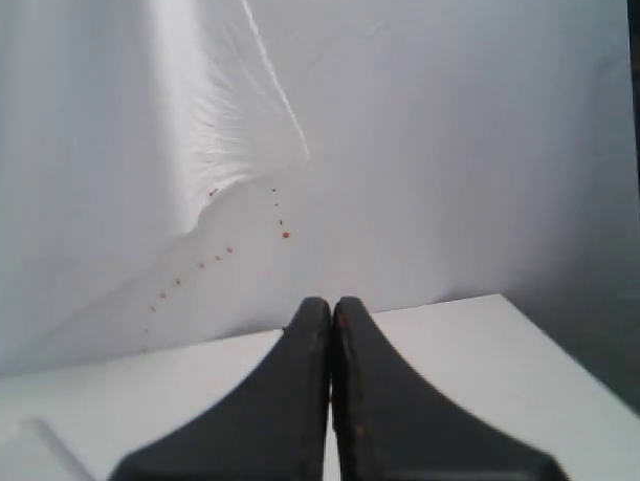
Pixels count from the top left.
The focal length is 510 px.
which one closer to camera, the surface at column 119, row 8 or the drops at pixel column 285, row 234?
the surface at column 119, row 8
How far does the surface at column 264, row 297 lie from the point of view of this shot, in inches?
around 29.7in
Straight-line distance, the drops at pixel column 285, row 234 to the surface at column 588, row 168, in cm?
around 42.6cm
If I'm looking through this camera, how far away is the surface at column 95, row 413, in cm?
around 62.1cm
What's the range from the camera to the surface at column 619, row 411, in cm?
around 47.7cm
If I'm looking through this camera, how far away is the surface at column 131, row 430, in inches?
around 22.7in
